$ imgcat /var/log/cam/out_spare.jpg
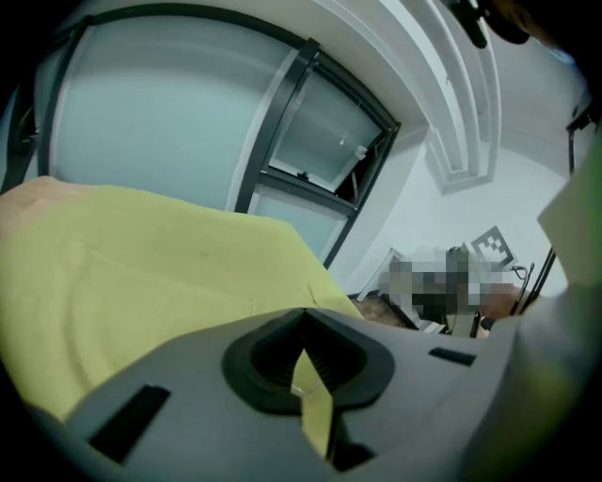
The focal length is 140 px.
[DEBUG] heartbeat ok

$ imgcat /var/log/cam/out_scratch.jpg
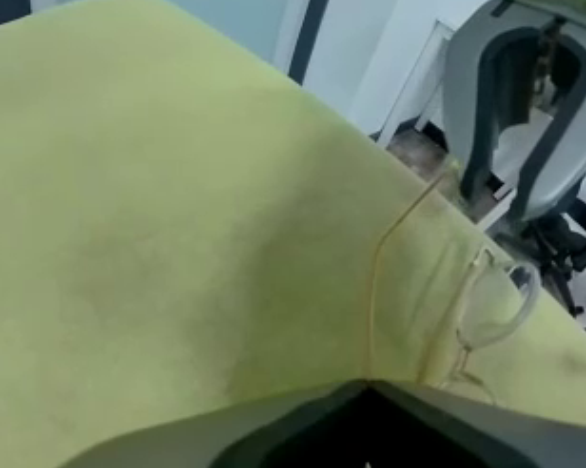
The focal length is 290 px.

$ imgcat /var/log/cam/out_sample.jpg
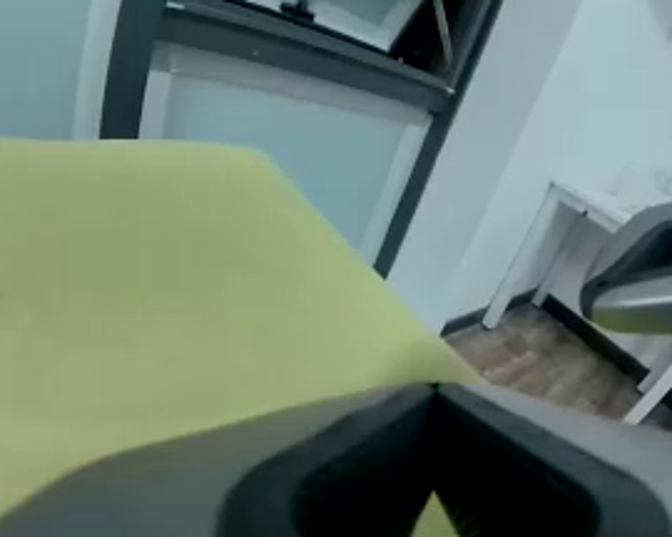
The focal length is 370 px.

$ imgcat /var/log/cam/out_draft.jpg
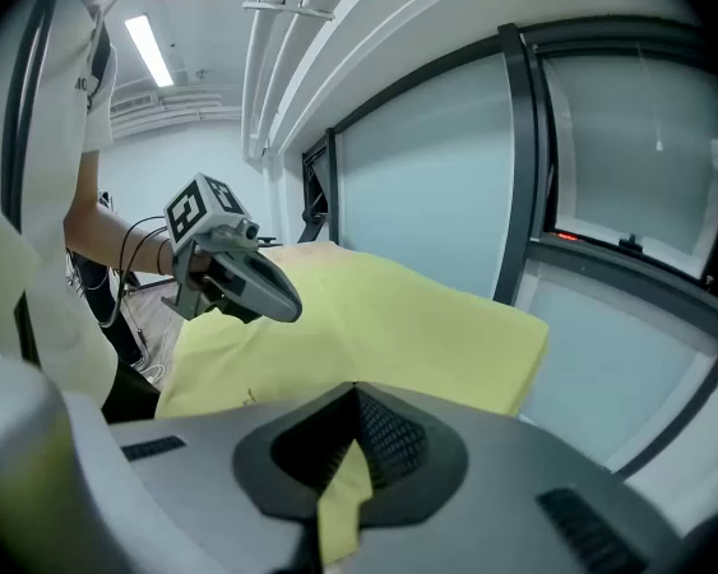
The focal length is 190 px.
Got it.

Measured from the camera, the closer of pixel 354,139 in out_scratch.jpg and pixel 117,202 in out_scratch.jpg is pixel 117,202 in out_scratch.jpg.
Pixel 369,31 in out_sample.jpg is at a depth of 1.038 metres.
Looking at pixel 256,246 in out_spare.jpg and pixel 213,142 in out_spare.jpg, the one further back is pixel 213,142 in out_spare.jpg.
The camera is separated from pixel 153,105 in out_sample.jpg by 0.700 metres.
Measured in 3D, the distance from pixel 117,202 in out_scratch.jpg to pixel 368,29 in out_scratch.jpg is 0.917 metres.
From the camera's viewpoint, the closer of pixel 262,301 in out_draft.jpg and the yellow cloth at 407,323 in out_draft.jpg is pixel 262,301 in out_draft.jpg.
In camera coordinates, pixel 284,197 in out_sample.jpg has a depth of 0.454 metres.
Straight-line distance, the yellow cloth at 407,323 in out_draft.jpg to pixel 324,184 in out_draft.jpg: 1.853 metres.
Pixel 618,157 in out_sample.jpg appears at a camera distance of 1.366 metres.
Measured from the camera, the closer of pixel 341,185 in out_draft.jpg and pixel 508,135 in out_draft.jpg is pixel 508,135 in out_draft.jpg.
